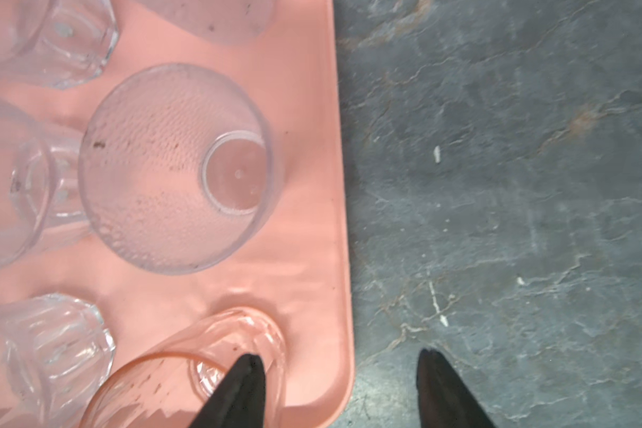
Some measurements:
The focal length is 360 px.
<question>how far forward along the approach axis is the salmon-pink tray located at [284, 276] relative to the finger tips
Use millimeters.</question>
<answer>97 millimeters</answer>
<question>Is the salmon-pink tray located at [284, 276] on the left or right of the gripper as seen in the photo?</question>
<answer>Left</answer>
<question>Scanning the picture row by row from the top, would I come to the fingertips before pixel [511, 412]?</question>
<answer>Yes</answer>
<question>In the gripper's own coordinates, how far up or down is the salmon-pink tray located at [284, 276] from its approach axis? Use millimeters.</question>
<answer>59 millimeters down</answer>
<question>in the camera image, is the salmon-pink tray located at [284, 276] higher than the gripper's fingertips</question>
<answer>Yes</answer>
